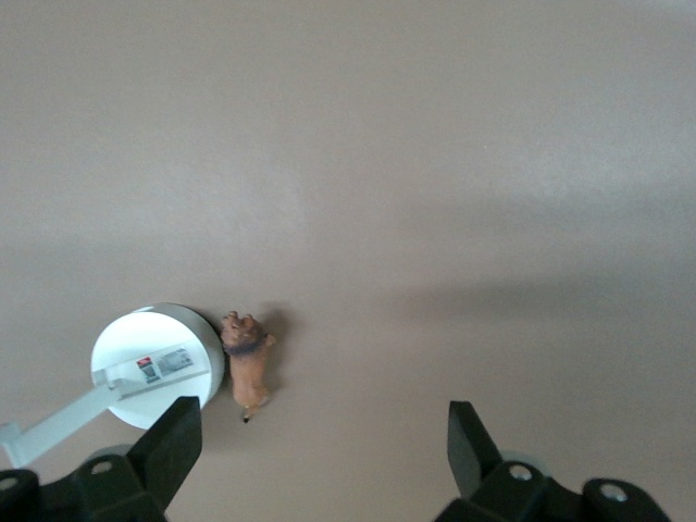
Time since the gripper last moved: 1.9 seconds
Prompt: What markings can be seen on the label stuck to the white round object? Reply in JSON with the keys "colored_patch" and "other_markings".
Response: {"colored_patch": "red", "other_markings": "small dark print"}

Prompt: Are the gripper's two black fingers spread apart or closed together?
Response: Spread apart

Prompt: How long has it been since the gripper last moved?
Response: 1.9 seconds

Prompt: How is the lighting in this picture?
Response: The lighting is soft and rather dim, with a faint sheen on the surface.

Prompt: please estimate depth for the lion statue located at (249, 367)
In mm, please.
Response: 369 mm

